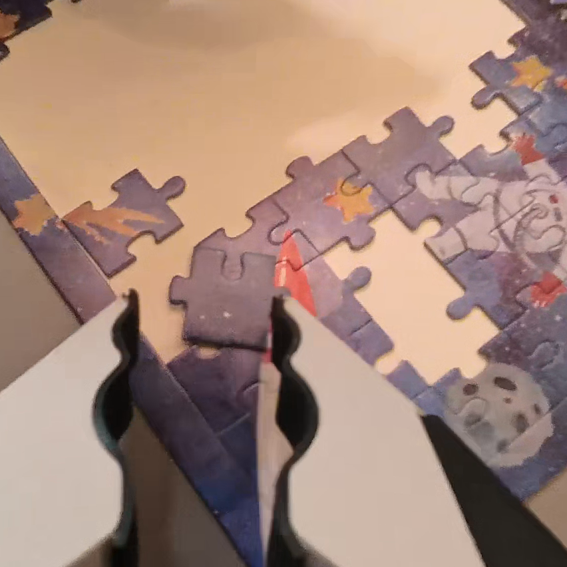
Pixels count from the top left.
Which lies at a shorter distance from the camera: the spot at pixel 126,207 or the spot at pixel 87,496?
spot at pixel 87,496

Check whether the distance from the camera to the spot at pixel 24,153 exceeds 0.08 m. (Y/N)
Y

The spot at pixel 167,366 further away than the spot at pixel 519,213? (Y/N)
N

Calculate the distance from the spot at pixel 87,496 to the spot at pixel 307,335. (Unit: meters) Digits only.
0.058

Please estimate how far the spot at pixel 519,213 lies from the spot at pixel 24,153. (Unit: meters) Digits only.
0.174

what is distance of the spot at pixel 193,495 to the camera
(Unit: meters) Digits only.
0.151

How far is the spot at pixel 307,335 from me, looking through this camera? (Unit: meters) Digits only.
0.115

